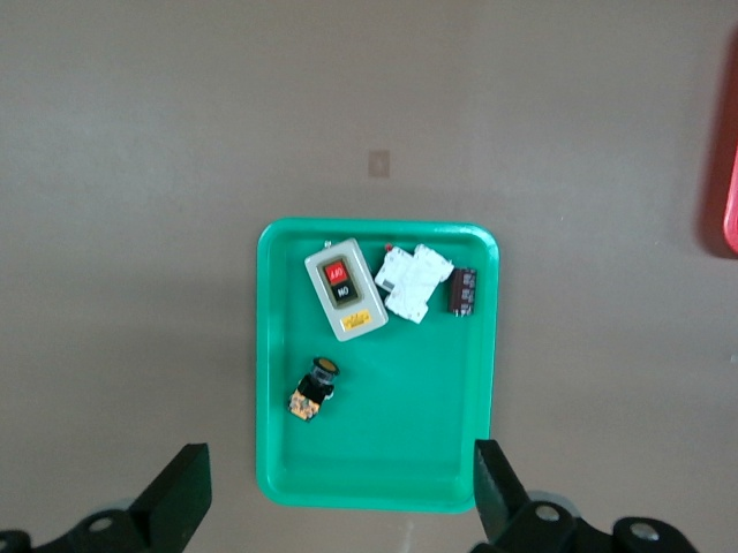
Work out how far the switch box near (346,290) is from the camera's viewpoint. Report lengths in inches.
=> ~18.2 inches
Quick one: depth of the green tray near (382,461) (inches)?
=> ~21.0 inches
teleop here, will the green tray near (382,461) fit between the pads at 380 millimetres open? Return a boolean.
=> True
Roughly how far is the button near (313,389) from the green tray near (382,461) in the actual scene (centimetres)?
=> ~12.7 centimetres
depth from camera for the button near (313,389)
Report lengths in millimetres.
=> ~500 millimetres
